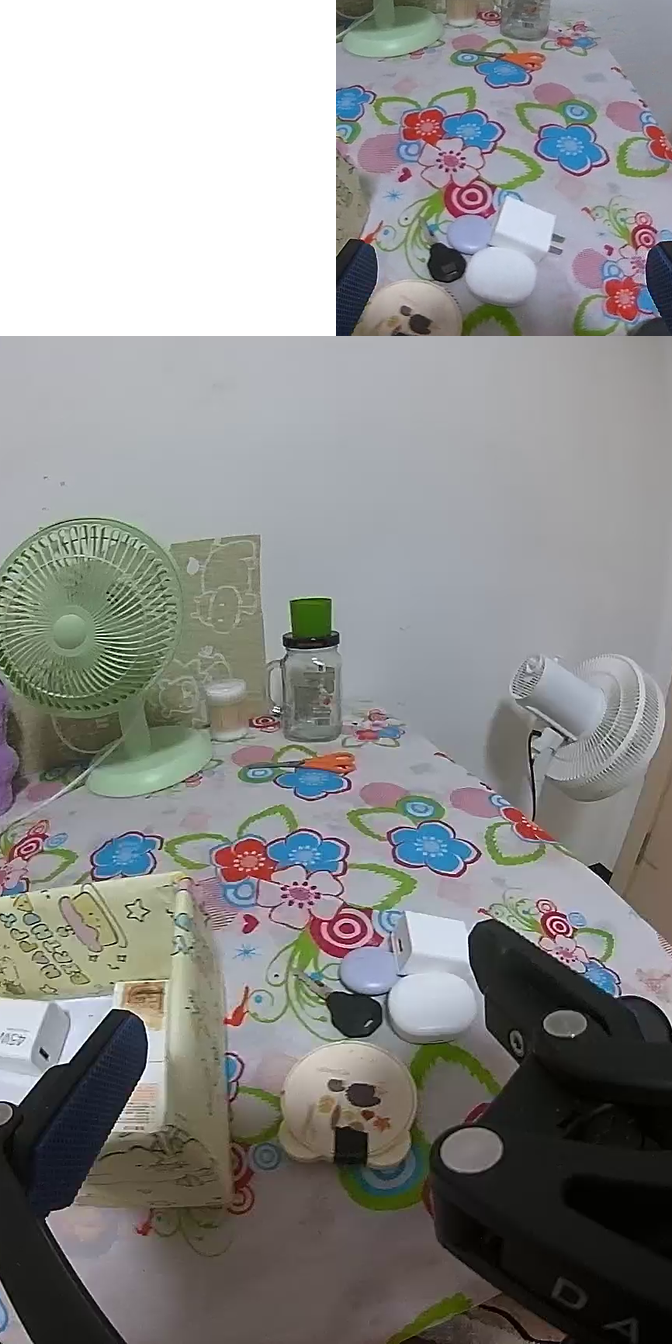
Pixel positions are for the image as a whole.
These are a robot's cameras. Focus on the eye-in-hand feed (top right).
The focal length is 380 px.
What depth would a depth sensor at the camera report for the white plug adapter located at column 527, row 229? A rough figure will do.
around 0.29 meters
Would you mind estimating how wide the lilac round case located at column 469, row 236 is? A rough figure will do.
around 0.04 meters
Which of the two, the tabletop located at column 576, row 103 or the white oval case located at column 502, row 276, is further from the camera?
the tabletop
